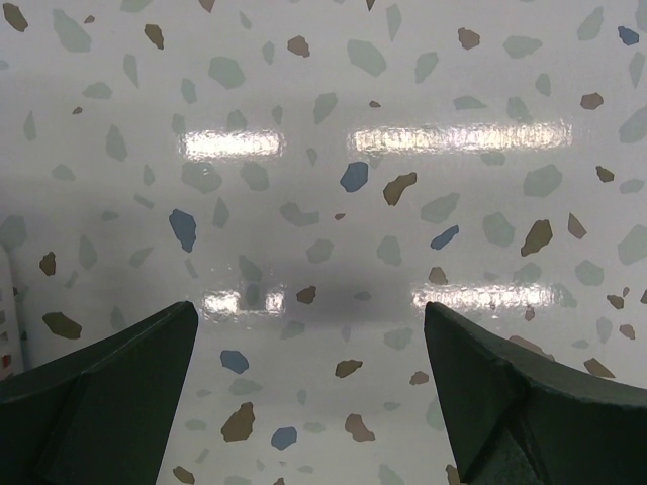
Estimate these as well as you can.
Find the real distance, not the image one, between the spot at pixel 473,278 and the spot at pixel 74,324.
~20.9 centimetres

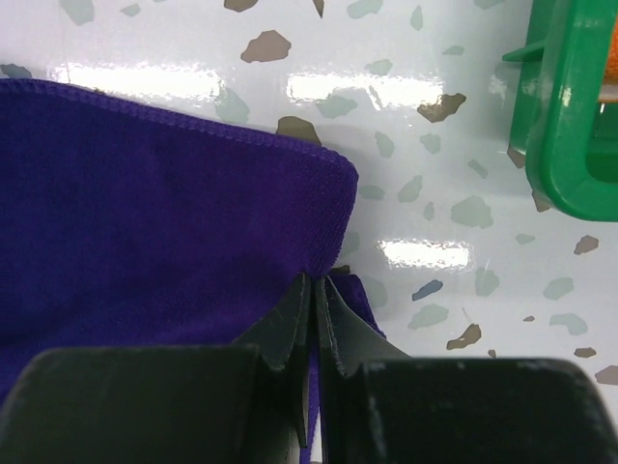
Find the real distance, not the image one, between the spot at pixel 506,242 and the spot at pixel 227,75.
~14.6 centimetres

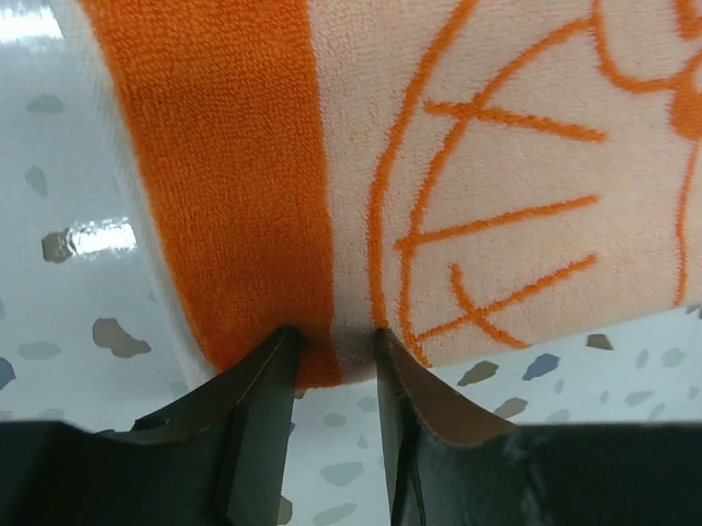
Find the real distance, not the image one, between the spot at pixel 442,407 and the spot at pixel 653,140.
~14.3 centimetres

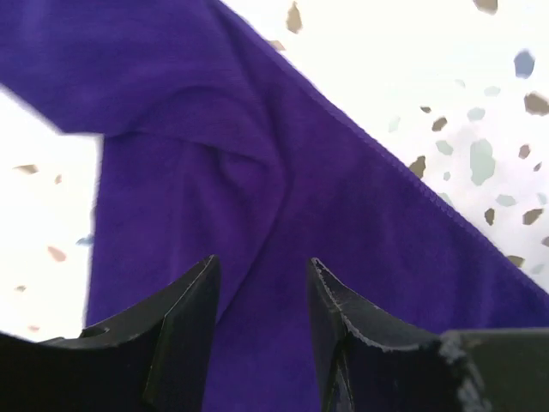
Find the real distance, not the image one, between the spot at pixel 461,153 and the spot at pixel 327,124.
~8.4 centimetres

